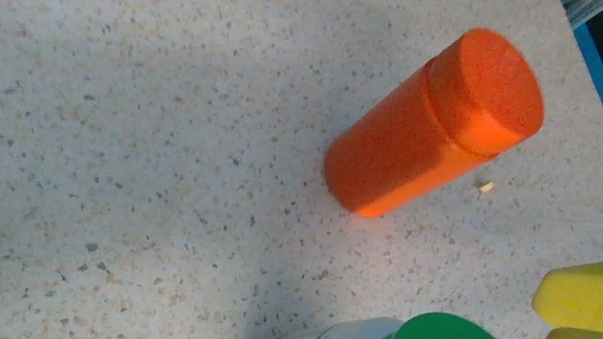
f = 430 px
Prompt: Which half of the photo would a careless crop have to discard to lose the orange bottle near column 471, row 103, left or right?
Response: right

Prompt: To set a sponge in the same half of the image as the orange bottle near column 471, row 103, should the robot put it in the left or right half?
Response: right

